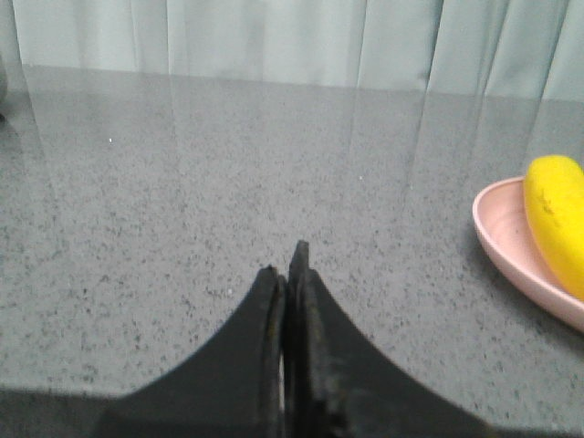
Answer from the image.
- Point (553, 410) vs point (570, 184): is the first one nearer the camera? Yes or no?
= Yes.
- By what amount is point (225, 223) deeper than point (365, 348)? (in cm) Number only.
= 23.2
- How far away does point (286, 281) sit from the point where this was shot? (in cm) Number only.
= 12.7
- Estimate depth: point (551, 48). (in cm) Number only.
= 72.9
